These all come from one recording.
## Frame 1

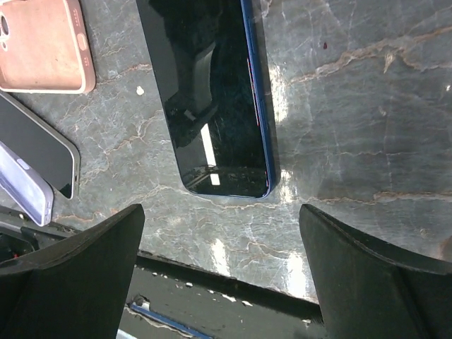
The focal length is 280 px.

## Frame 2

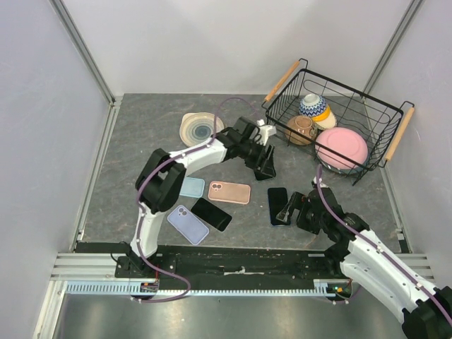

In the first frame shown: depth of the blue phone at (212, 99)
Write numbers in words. One hundred sixty-three millimetres.
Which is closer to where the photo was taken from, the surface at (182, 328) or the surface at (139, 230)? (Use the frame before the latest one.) The surface at (139, 230).
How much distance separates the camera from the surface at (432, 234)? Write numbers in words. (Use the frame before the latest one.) One hundred thirty-five millimetres.
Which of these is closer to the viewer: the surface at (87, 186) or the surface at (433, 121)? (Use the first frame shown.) The surface at (433, 121).
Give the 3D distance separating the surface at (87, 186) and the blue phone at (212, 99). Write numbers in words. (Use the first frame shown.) One hundred ninety-four millimetres.
